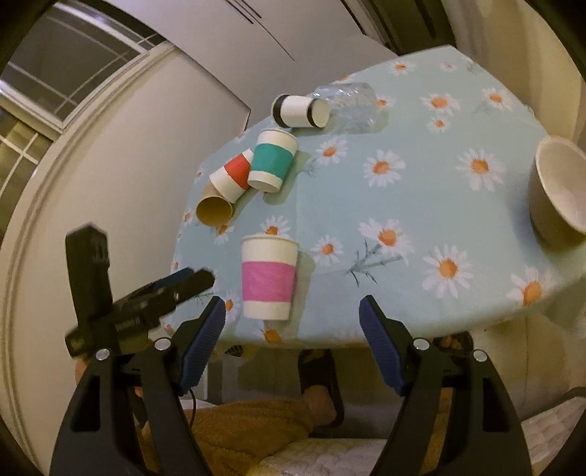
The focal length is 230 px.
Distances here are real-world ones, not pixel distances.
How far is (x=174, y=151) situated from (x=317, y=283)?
999 mm

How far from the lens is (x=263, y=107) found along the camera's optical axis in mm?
1484

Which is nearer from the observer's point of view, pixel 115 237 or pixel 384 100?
pixel 384 100

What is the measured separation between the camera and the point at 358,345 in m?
0.222

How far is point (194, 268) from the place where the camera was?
1.449 ft

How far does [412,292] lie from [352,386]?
0.505 meters

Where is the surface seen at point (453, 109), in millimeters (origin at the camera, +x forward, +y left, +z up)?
(217, -238, 194)

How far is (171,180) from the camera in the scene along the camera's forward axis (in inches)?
34.71

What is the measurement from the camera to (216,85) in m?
1.243

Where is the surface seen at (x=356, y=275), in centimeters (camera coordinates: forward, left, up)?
(23.6, -7.2, -3.5)

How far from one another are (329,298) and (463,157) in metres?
0.239

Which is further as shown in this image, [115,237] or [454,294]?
[115,237]

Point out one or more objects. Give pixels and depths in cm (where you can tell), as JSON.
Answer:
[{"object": "clear glass", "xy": [347, 106]}, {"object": "tan bowl", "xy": [556, 186]}, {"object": "black-rimmed white cup", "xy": [300, 110], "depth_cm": 33.9}]

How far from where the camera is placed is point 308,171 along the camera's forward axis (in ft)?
1.127

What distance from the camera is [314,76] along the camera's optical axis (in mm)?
1230

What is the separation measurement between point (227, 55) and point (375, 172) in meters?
1.490

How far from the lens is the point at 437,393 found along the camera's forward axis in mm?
47

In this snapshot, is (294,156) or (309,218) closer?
(309,218)
